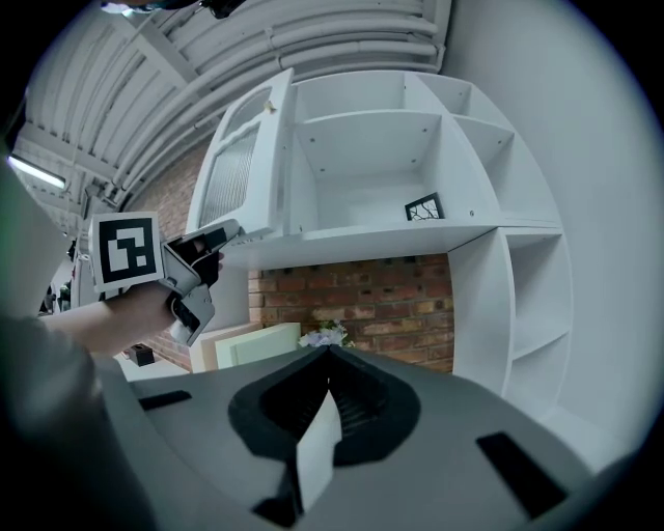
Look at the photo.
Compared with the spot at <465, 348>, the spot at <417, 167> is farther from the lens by 142 mm.
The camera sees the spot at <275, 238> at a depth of 246 mm.
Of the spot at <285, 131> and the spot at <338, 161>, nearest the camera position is the spot at <285, 131>.
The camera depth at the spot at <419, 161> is 436 mm.
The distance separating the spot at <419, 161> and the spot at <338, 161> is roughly 279 mm.
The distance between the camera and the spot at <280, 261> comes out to 435 mm.
